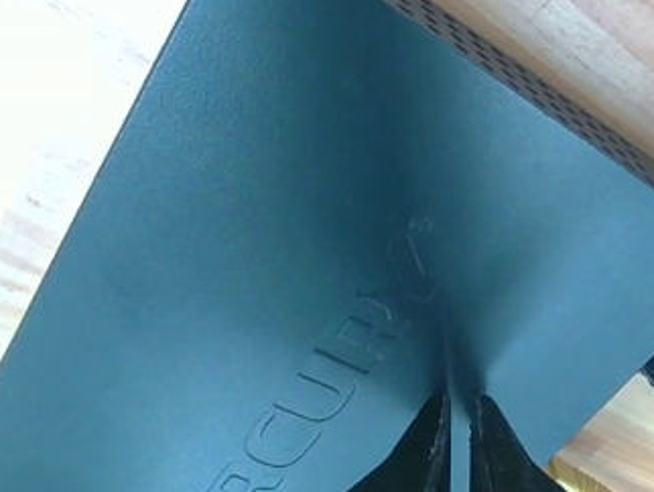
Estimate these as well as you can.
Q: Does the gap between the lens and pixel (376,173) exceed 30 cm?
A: Nope
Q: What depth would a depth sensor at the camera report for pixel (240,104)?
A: 11.6 cm
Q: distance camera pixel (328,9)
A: 11.0 cm
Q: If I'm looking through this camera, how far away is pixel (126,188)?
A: 12.3 cm
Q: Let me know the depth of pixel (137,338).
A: 13.7 cm
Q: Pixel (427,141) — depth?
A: 11.9 cm
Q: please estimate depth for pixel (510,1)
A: 13.3 cm
